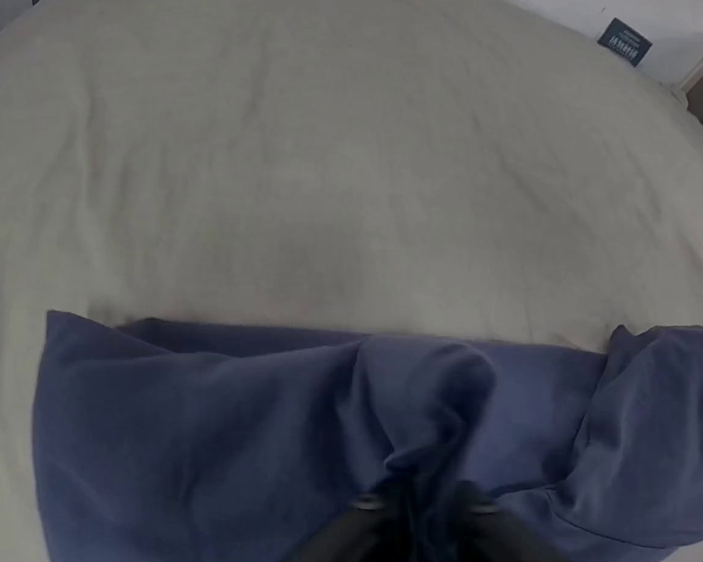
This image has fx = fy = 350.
The photo places pixel x=153, y=330 at a depth of 5.8 inches.
The photo places pixel x=156, y=343 at a depth of 5.8 inches.
The photo places pixel x=632, y=316 at a depth of 7.9 inches.
